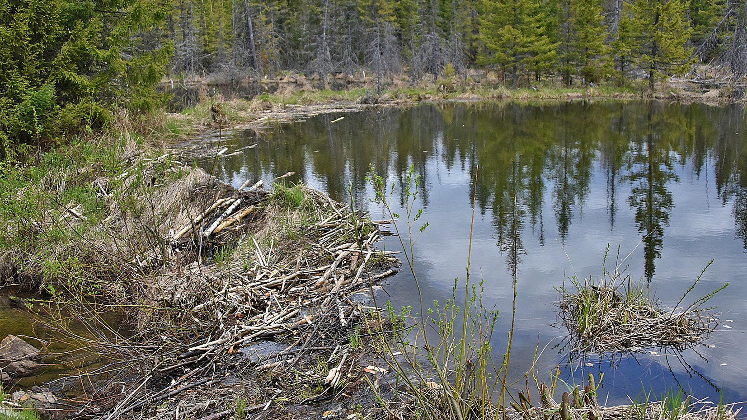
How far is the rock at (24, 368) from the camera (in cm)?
551.2
